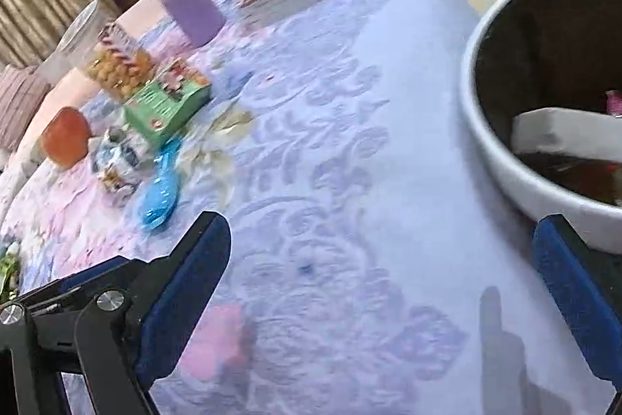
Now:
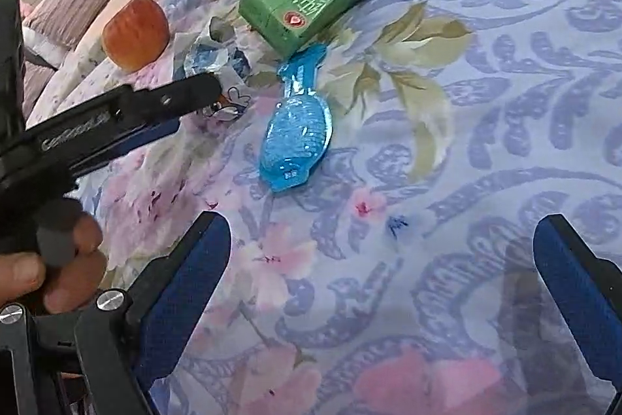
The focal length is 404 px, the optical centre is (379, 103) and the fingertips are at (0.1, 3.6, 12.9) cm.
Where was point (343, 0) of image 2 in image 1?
[192, 104]
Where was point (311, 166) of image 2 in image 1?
[167, 214]
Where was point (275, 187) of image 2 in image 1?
[149, 230]
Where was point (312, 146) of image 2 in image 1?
[166, 202]
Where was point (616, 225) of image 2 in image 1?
[308, 224]
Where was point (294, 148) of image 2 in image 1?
[157, 205]
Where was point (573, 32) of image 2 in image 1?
[307, 108]
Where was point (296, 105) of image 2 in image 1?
[160, 179]
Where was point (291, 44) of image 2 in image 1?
[158, 140]
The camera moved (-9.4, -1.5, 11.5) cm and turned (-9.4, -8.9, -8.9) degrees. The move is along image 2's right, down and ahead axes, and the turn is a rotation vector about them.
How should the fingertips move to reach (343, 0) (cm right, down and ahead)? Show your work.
In image 1: (192, 104)
Lens distortion: too large to triangulate
Depth by eye ≈ 26.7 cm
Right of the camera ≈ -2.4 cm
Down from the camera ≈ -7.0 cm
Offset = (right, down, depth) − fingertips = (-2.4, -7.0, 26.7) − (0.1, 3.6, 12.9) = (-2.5, -10.6, 13.8) cm
Would the fingertips close on that exact spot? no
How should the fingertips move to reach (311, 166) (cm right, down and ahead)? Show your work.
In image 1: (167, 214)
Lens distortion: too large to triangulate
Depth by eye ≈ 18.5 cm
Right of the camera = (x − centre x) × depth / focal length = (311 − 379) × 18.5 / 404 = -3.1 cm
Down from the camera = (y − centre y) × depth / focal length = (166 − 103) × 18.5 / 404 = 2.9 cm
Offset = (right, down, depth) − fingertips = (-3.1, 2.9, 18.5) − (0.1, 3.6, 12.9) = (-3.2, -0.7, 5.6) cm
Would the fingertips close on that exact spot? no
